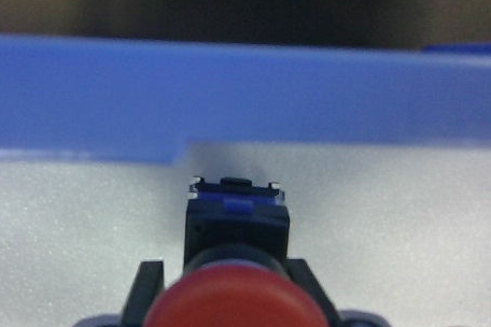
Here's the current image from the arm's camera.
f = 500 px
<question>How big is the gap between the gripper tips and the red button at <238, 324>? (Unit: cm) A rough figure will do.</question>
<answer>5 cm</answer>
